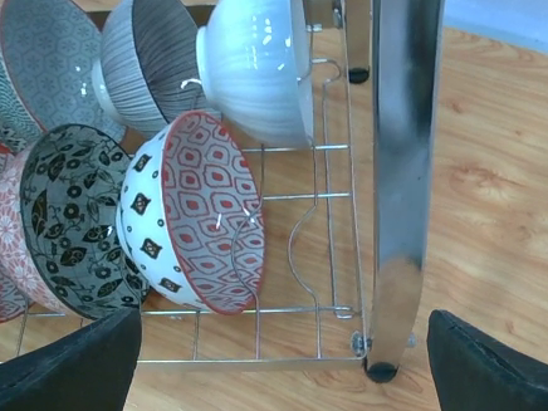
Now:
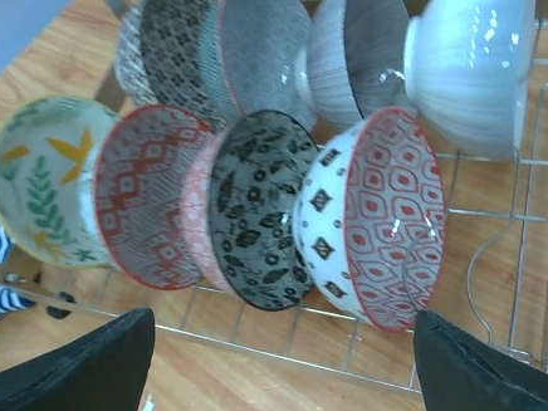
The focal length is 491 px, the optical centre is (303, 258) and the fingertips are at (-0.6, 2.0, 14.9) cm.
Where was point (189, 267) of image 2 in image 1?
[12, 297]
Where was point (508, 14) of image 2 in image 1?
[279, 22]
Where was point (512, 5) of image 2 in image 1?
[281, 14]
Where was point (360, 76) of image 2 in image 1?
[160, 84]
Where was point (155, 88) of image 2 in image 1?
out of view
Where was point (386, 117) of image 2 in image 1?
[190, 120]
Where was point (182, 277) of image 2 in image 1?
[7, 308]
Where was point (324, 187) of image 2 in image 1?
[141, 190]
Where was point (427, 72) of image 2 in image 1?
[221, 76]
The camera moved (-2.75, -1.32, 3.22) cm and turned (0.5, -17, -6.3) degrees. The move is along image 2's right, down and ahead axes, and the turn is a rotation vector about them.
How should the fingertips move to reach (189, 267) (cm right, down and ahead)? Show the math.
Same point in image 1: (12, 297)
Lens distortion: too large to triangulate
Depth: about 33.9 cm
Right of the camera = (x - centre x) * depth / focal length = (189 - 303) * 33.9 / 491 = -7.9 cm
Down from the camera = (y - centre y) * depth / focal length = (267 - 258) * 33.9 / 491 = 0.6 cm
Offset = (right, down, depth) - fingertips = (-7.9, 0.6, 33.9) - (-0.6, 2.0, 14.9) = (-7.3, -1.4, 19.0) cm
Is that point where the fingertips would close? no
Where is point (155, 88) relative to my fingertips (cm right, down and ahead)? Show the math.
Same point in image 1: out of view, so can't triangulate
Depth: about 33.4 cm
Right of the camera = (x - centre x) * depth / focal length = (155 - 303) * 33.4 / 491 = -10.1 cm
Down from the camera = (y - centre y) * depth / focal length = (88 - 258) * 33.4 / 491 = -11.6 cm
Offset = (right, down, depth) - fingertips = (-10.1, -11.6, 33.4) - (-0.6, 2.0, 14.9) = (-9.5, -13.6, 18.5) cm
Is that point where the fingertips would close? no
